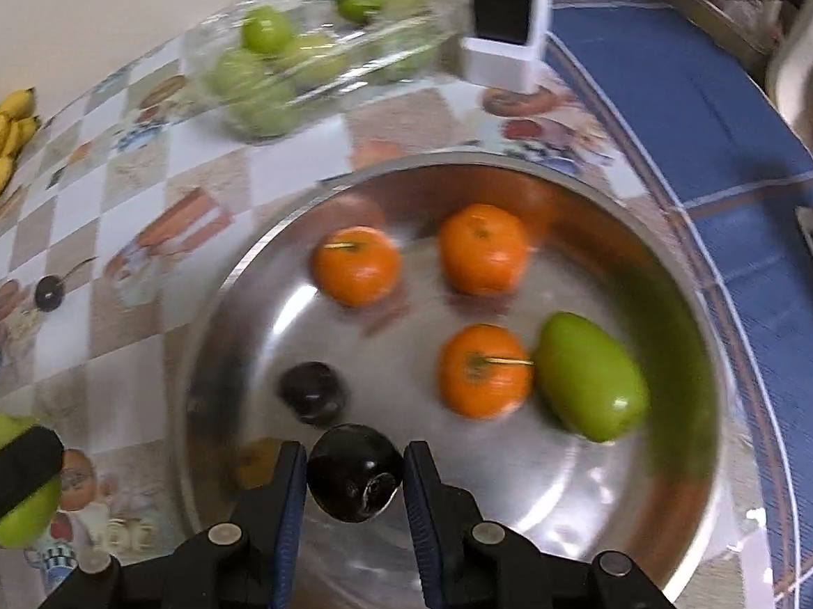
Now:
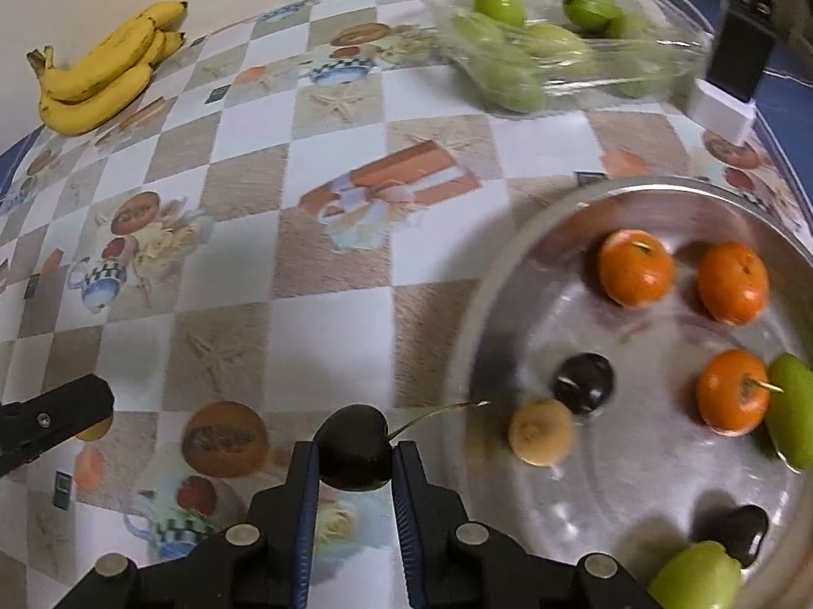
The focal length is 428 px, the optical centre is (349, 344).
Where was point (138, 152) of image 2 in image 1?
[4, 244]
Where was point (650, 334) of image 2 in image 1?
[388, 329]
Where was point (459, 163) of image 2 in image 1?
[219, 203]
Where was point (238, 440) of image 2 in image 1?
[79, 479]
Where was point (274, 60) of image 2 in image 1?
[97, 133]
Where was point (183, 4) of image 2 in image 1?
[30, 91]
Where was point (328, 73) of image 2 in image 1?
[131, 140]
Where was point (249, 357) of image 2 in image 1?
[78, 411]
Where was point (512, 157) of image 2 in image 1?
[263, 184]
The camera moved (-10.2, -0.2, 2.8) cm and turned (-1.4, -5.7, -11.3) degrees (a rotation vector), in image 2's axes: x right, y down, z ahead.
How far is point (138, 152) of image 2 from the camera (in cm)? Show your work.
Match in image 1: (4, 244)
Lens distortion: too large to triangulate
Estimated depth ≈ 32.5 cm
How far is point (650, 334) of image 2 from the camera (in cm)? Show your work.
Match in image 1: (388, 329)
Lens distortion: too large to triangulate
Estimated depth ≈ 16.5 cm
